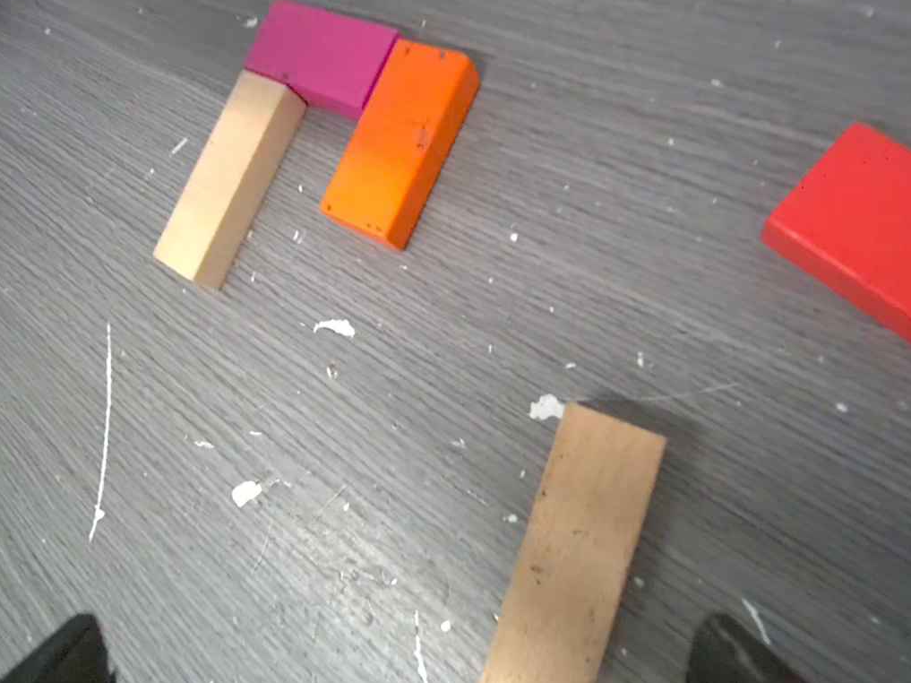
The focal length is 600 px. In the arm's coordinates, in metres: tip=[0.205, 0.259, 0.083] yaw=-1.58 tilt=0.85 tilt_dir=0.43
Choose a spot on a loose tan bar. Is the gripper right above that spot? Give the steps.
Loose tan bar: at (573, 587)
Spot straight below the gripper: (518, 588)
Error right in the picture ≈ 0.014 m
Error up in the picture ≈ 0.001 m
Picture right, in the arm's axes = (cos(yaw), sin(yaw)) = (cos(-1.58), sin(-1.58)) = (-0.009, -1.000)
Picture up, in the arm's axes = (-sin(yaw), cos(yaw)) = (1.000, -0.009)
Move = error right × picture right + error up × picture up = 0.014 × (-0.009, -1.000) + 0.001 × (1.000, -0.009) = (0.001, -0.014) m
Goal = tip + move = (0.205, 0.259) + (0.001, -0.014) = (0.206, 0.245) m
Distance to move = √(0.001² + (-0.014)²) = 0.014 m
Lined up (within 0.02 m)? 0.014 < 0.02, so yes
